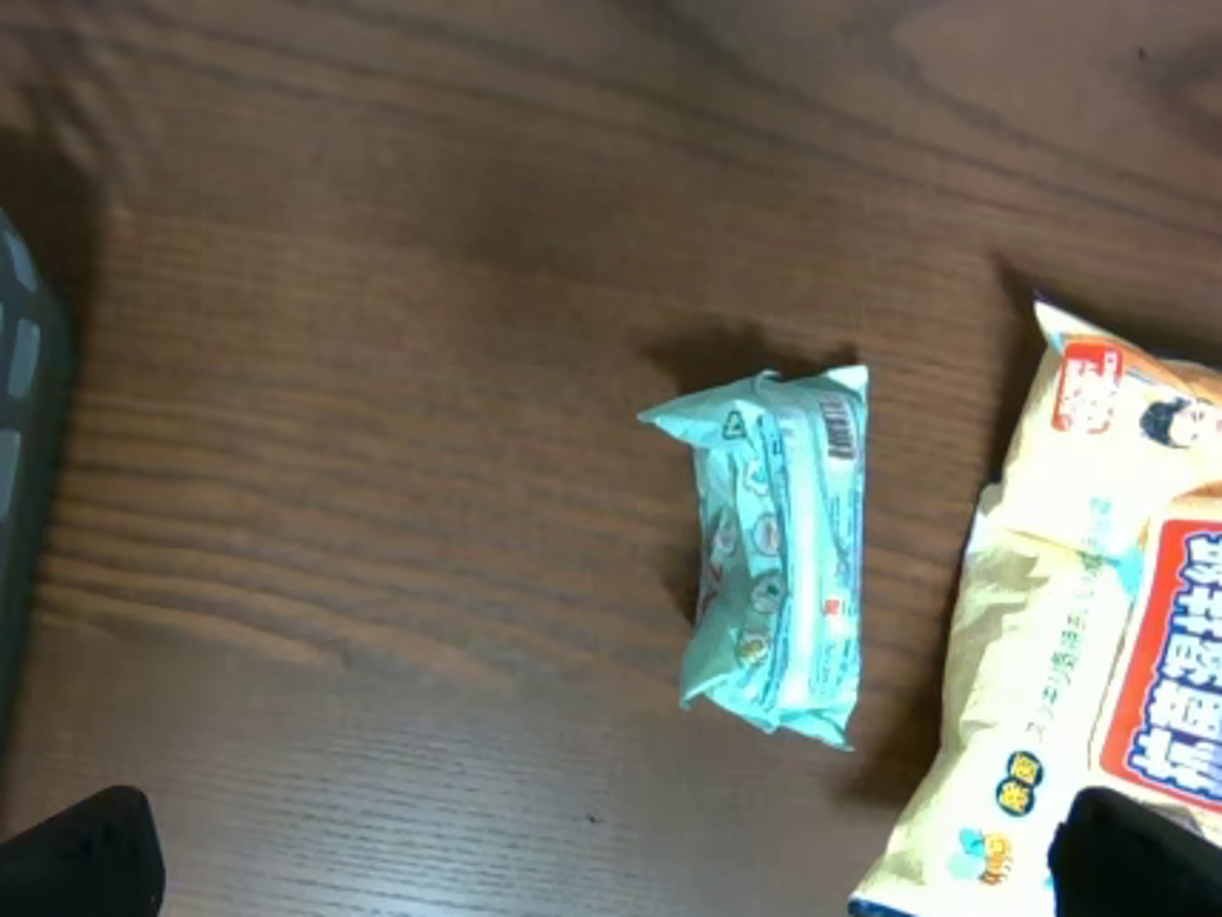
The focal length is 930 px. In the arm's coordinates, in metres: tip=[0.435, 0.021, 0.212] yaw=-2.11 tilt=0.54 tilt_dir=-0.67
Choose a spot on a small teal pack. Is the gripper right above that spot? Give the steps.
Small teal pack: at (772, 429)
Spot straight below the gripper: (543, 668)
Gap right in the image: about 0.067 m
Gap up in the image: about 0.075 m
Image right, in the arm's axes = (cos(yaw), sin(yaw)) = (cos(-2.11), sin(-2.11)) = (-0.513, -0.858)
Image up, in the arm's axes = (-sin(yaw), cos(yaw)) = (0.858, -0.513)
Move = gap right * image right + gap up * image up = 0.067 * (-0.513, -0.858) + 0.075 * (0.858, -0.513) = (0.030, -0.096) m
Target = tip + move = (0.435, 0.021) + (0.030, -0.096) = (0.465, -0.075) m
Length of the move = sqrt(0.030^2 + (-0.096)^2) = 0.101 m
Lined up (within 0.02 m)? 0.101 >= 0.02, so no
